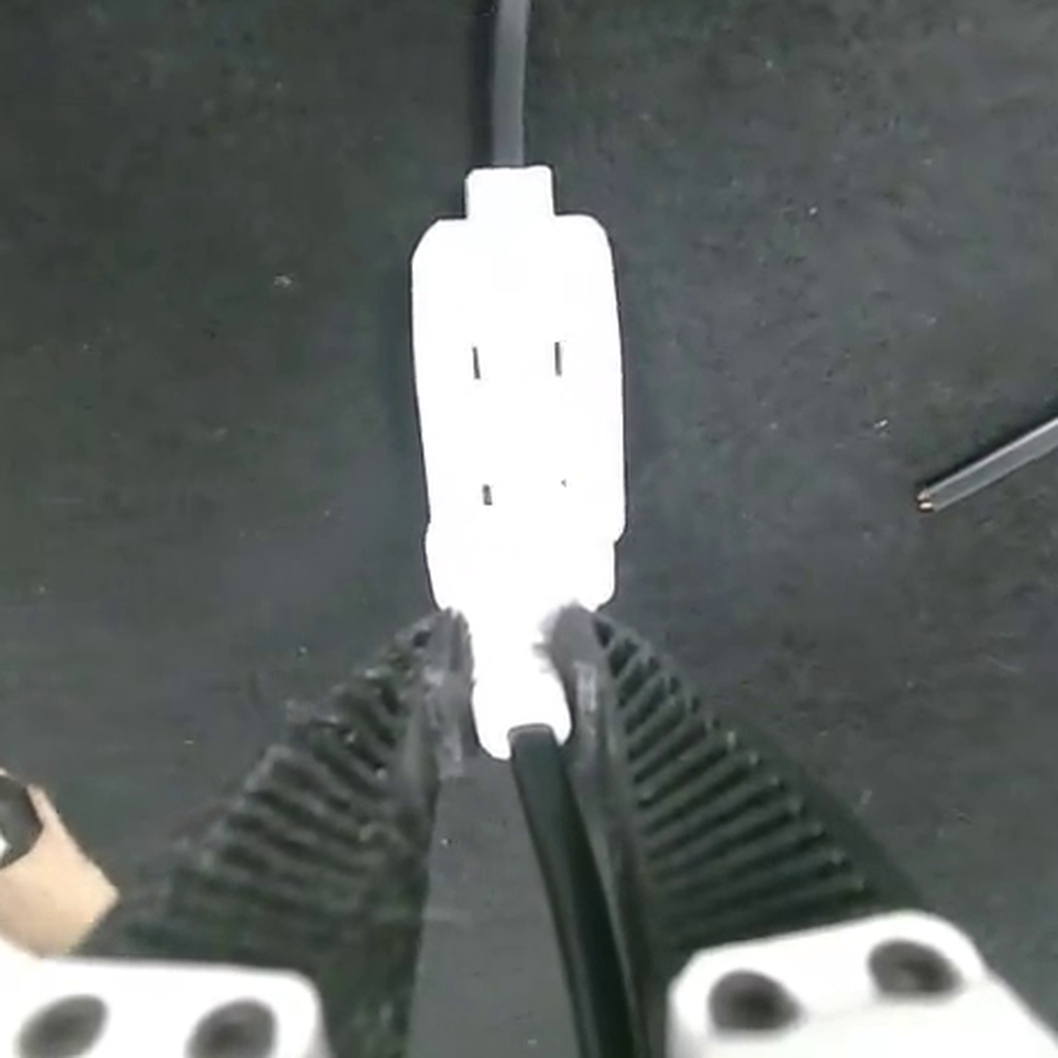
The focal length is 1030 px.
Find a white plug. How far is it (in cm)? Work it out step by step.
Location: (517, 320)
Endpoints: (506, 171), (539, 723)
Span in the image = sqrt((539 - 506)**2 + (723 - 171)**2) = 553 px
Actual span ~ 7.4 cm
Distance from the camera = focal length * actual span / span in the image = 1030 * 7.4 / 553 = 13.8 cm
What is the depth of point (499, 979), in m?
0.23
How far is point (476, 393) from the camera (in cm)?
14.2
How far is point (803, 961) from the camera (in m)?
0.08
